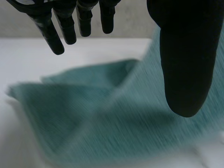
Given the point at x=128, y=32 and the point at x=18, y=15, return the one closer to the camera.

point at x=18, y=15

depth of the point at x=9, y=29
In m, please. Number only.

0.53

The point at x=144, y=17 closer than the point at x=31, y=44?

No

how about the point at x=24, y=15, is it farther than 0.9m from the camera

No

